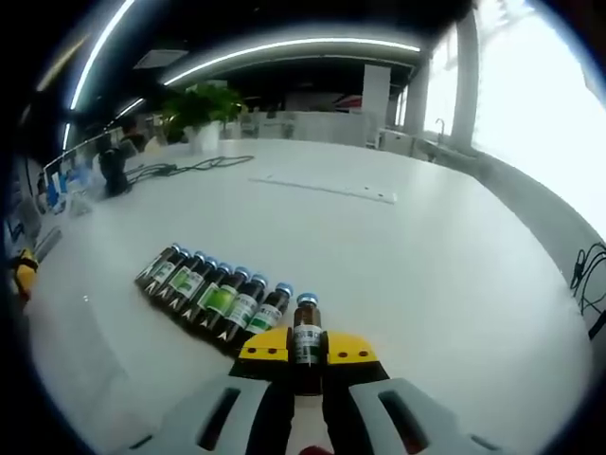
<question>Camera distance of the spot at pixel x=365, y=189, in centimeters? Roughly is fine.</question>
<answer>Approximately 38 cm</answer>
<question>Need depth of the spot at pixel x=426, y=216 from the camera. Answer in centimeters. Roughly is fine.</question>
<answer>Approximately 30 cm</answer>
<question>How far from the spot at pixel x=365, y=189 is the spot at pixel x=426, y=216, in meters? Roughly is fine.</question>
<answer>Approximately 0.14 m</answer>
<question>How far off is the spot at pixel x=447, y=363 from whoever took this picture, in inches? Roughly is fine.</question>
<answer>Approximately 4 in</answer>
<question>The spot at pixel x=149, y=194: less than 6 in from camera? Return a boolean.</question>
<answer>False</answer>
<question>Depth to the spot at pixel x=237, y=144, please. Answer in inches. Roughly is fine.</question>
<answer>Approximately 33 in</answer>
